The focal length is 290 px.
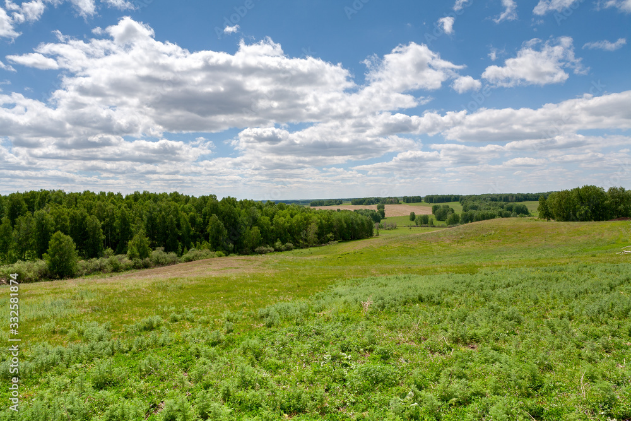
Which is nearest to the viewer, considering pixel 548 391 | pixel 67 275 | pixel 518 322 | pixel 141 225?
pixel 548 391

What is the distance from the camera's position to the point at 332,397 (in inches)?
323

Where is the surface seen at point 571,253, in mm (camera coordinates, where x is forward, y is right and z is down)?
(42875, 37666, 6316)

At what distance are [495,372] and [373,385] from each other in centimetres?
368

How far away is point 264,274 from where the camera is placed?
34062 millimetres

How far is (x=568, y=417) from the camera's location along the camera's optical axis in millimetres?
6715

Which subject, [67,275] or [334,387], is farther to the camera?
[67,275]

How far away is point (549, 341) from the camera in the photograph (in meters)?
10.5

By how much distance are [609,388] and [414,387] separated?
15.5 ft

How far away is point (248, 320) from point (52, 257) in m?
54.9

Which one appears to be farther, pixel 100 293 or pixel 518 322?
pixel 100 293

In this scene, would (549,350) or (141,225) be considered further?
(141,225)

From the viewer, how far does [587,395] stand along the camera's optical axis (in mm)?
7406

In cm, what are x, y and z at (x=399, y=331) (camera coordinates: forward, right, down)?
(1297, 372, 537)

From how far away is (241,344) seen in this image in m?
11.8

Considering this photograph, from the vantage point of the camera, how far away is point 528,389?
7.92m

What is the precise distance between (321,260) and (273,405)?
158ft

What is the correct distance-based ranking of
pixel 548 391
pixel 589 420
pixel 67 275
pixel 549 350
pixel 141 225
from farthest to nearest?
pixel 141 225
pixel 67 275
pixel 549 350
pixel 548 391
pixel 589 420

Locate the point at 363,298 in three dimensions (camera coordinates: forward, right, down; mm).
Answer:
(18844, 3123, 5675)

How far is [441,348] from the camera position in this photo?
10805 mm

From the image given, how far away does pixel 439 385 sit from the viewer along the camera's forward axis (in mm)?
8133

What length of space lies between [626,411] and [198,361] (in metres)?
11.8

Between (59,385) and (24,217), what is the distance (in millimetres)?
87024
